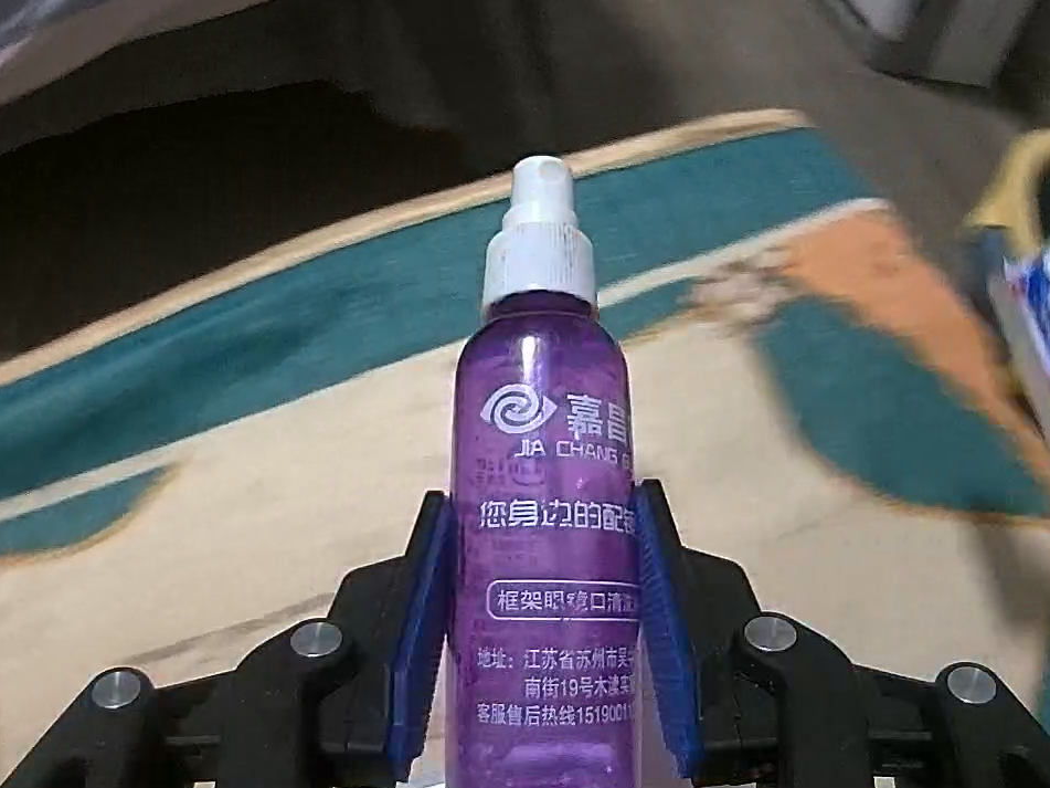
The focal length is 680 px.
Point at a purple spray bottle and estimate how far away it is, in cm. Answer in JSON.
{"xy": [543, 631], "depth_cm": 9.3}
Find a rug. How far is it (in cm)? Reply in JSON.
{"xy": [162, 486], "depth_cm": 19.4}
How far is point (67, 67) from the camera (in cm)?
32.2
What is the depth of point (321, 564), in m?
0.187
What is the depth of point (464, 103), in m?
0.457
